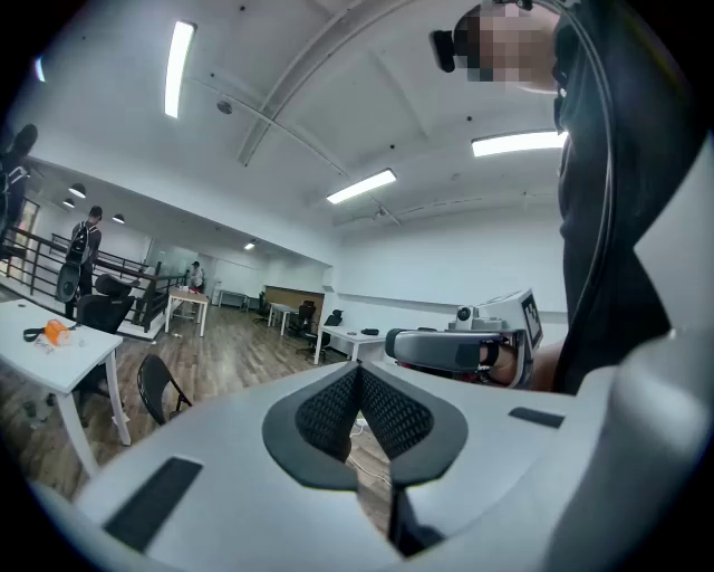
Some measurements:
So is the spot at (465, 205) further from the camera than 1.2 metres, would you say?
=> Yes
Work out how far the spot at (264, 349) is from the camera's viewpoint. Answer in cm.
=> About 287.9 centimetres
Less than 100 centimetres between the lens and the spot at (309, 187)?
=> No
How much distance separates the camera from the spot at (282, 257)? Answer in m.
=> About 5.445 metres
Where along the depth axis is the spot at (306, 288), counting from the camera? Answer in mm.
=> About 4450 millimetres
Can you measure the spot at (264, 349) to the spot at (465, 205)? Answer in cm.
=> About 433.2 centimetres
